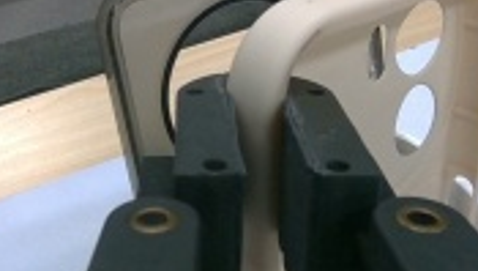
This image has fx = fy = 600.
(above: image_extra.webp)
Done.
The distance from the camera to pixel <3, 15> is 1670 millimetres.
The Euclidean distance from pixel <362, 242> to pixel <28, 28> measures 1693 millimetres.
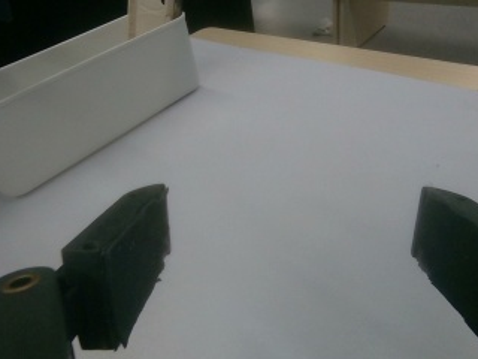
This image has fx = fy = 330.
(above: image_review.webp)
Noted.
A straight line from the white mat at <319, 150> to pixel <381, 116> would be 82 millimetres long.
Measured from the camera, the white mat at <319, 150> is 310 millimetres away.
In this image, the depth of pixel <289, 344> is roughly 192 millimetres.
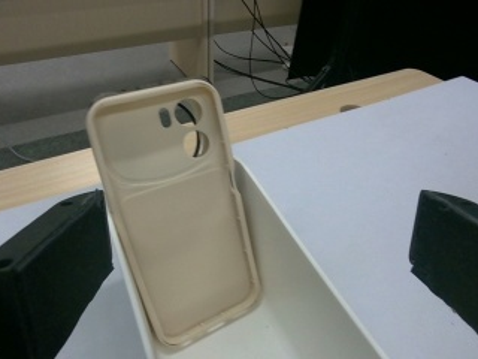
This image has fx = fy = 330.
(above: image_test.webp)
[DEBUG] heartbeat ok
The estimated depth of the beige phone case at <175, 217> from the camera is 217 millimetres.
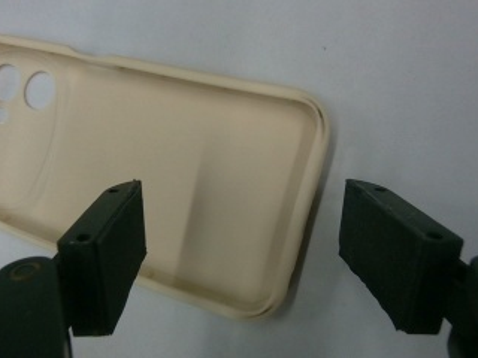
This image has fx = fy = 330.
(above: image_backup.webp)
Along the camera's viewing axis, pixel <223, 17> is 128 millimetres out.
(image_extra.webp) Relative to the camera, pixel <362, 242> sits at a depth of 77 millimetres.
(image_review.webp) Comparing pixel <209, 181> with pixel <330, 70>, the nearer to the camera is pixel <209, 181>.
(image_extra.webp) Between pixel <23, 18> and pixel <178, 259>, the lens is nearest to pixel <178, 259>.
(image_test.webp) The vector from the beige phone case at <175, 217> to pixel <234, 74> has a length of 1957 millimetres.
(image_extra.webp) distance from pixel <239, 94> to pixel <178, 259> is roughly 43 millimetres
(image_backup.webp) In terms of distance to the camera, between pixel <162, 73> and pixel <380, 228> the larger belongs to pixel <162, 73>.
